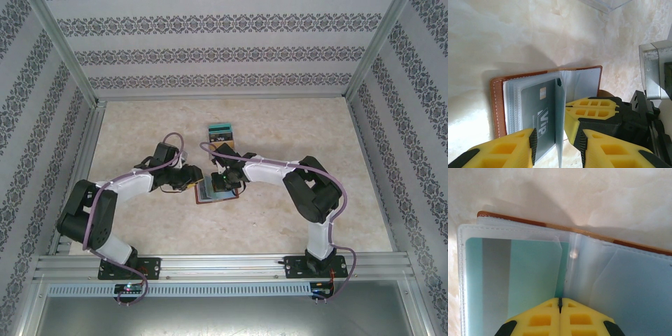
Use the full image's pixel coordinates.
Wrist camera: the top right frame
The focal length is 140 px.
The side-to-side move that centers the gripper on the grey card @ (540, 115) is 18mm to the left.
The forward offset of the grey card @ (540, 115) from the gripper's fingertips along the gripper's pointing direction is 44mm.
